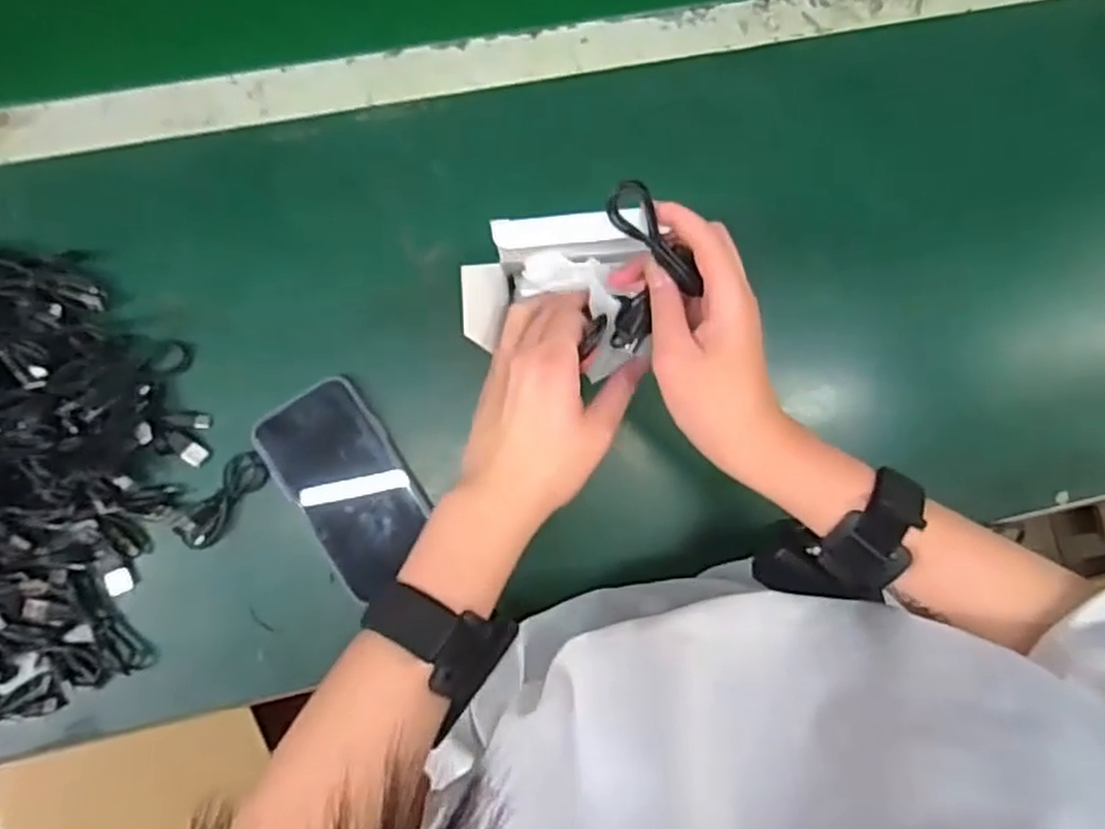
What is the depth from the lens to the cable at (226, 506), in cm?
51.7
